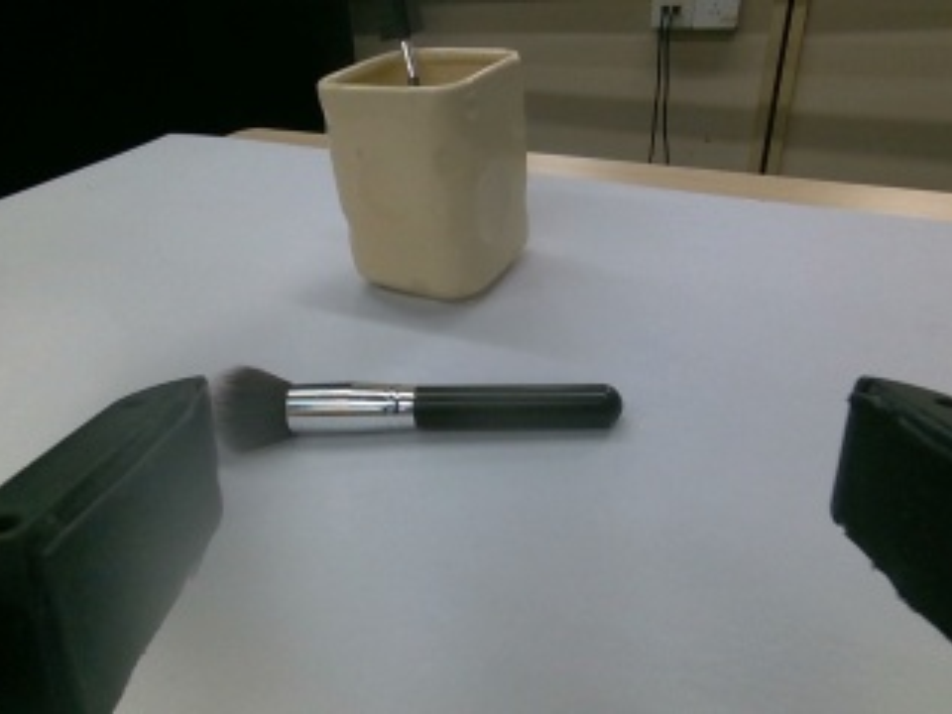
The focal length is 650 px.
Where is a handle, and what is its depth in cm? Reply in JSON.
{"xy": [504, 406], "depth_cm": 24.6}
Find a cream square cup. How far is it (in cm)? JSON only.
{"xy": [429, 150], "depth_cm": 28.5}
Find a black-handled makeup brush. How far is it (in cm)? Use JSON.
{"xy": [272, 409], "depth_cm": 25.1}
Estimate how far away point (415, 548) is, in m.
0.210
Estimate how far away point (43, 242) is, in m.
0.467
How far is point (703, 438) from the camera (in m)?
0.237
